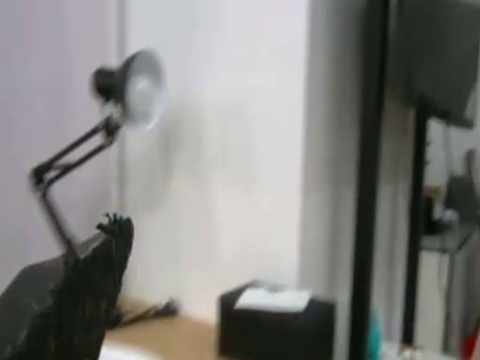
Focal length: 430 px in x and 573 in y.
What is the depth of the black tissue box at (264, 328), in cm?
79.8
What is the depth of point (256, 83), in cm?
88.8
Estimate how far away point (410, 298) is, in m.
1.428
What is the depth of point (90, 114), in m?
1.130
